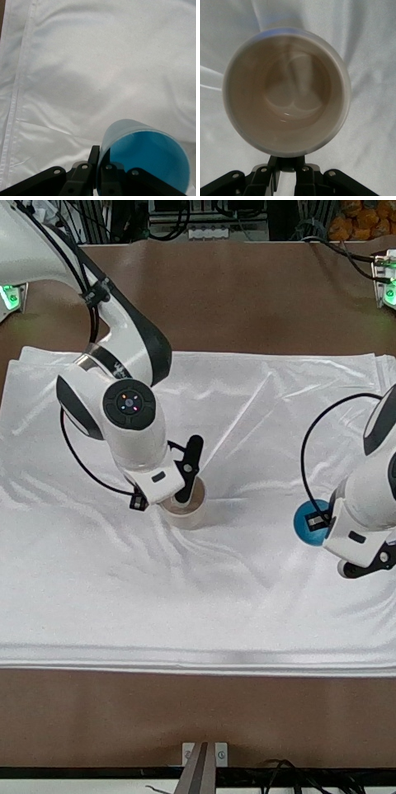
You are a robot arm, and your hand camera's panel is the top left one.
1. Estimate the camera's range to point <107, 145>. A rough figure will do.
5 inches.
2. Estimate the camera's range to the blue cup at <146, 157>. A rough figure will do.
7 inches.
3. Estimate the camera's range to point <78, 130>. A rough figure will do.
14 inches.
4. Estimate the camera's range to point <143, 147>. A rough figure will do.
8 inches.
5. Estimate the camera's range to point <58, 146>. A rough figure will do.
15 inches.
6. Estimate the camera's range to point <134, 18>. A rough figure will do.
11 inches.
